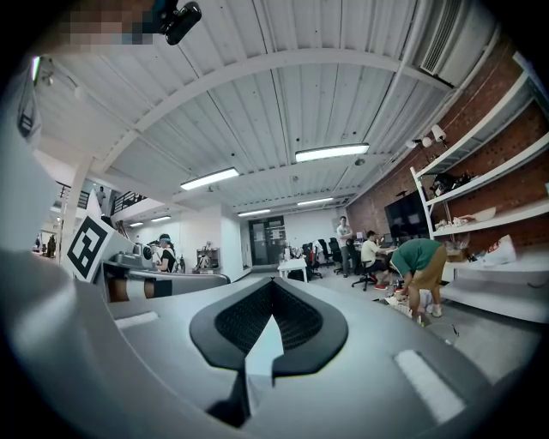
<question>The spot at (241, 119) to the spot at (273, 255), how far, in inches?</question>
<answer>Around 181.1 in, point to point.</answer>
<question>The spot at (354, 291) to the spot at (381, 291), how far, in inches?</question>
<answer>Around 21.3 in, point to point.</answer>
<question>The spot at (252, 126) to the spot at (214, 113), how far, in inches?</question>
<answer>Around 22.1 in, point to point.</answer>
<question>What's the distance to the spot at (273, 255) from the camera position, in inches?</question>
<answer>Roughly 199.7 in from the viewpoint.</answer>
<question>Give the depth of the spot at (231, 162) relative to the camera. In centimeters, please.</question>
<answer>Maybe 239.1 cm.</answer>
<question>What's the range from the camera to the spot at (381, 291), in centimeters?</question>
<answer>Close to 186.0 cm.</answer>
